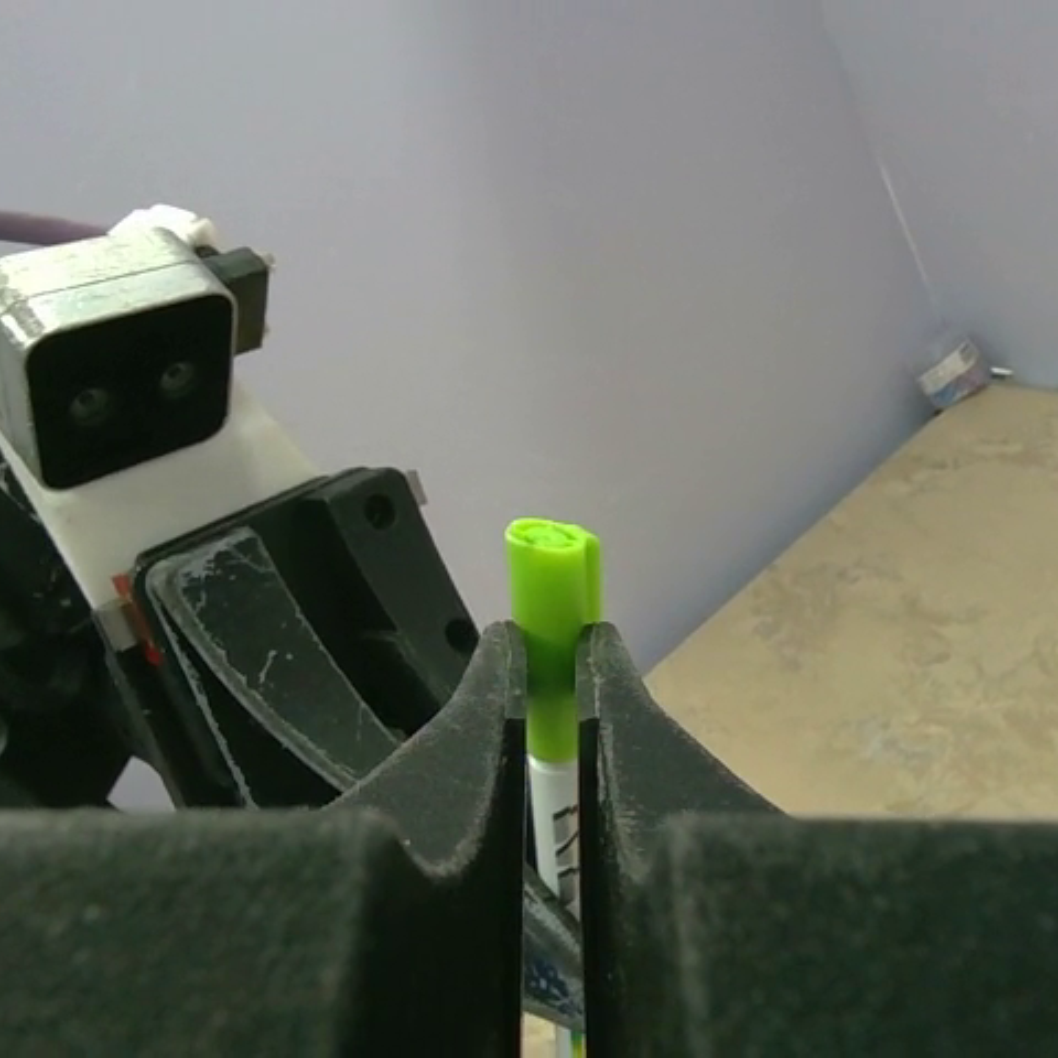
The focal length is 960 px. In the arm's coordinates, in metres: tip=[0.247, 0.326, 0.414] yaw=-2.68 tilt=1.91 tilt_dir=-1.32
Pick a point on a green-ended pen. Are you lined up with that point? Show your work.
Green-ended pen: at (556, 574)
Where the gripper would land, going straight down: below the image
Error right in the image ≈ 0.009 m
Error up in the image ≈ -0.005 m (measured parallel to the ground, though from here the point appears above the landing spot)
Image right, in the arm's axes = (cos(yaw), sin(yaw)) = (cos(-2.68), sin(-2.68)) = (-0.895, -0.445)
Image up, in the arm's axes = (-sin(yaw), cos(yaw)) = (0.445, -0.895)
Move = error right × image right + error up × image up = 0.009 × (-0.895, -0.445) + (-0.005) × (0.445, -0.895) = (-0.010, 0.000) m
Target = tip + move = (0.247, 0.326) + (-0.010, 0.000) = (0.237, 0.326) m
Distance to move = √((-0.010)² + 0.000²) = 0.010 m
Lined up (within 0.02 m)? 0.010 < 0.02, so yes
